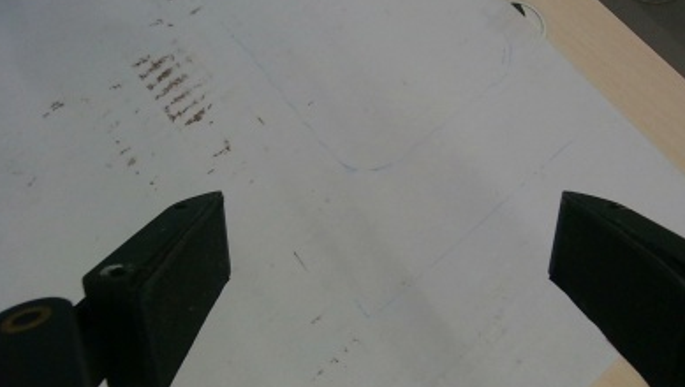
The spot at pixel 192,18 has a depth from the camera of 0.307 m.
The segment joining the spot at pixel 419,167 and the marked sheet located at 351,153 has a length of 0.051 m.
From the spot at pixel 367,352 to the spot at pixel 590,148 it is 0.224 m.
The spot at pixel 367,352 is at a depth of 0.247 m.
